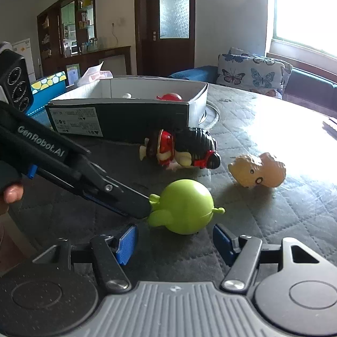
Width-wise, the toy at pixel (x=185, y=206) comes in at 5.8 cm.
